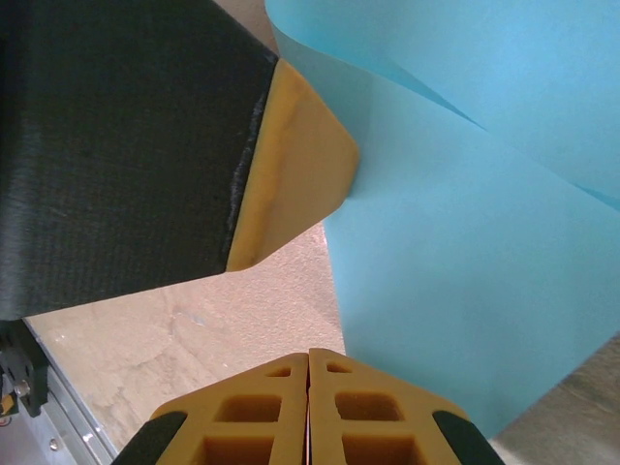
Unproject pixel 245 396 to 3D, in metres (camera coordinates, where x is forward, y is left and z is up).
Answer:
(0.072, 0.012, -0.031)

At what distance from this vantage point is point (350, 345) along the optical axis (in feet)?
0.34

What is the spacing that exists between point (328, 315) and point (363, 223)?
3.1 cm

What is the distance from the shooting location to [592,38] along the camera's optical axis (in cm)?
6.3

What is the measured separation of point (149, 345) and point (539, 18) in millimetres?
186

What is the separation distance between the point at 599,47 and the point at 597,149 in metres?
0.02

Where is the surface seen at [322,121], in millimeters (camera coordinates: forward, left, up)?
(68, -3, 19)

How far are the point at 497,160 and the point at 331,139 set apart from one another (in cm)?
3.3

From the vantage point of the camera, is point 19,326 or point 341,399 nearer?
point 341,399

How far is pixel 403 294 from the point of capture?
0.300ft

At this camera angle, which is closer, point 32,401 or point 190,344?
point 190,344

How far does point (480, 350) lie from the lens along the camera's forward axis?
0.270 ft

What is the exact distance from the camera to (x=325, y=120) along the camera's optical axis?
0.227ft

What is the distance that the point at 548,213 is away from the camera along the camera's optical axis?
7.1 cm

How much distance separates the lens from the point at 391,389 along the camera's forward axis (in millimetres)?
71

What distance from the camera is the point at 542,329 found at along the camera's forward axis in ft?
0.25

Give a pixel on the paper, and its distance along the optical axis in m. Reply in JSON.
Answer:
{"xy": [465, 292], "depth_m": 0.082}

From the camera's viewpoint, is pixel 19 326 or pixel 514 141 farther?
pixel 19 326
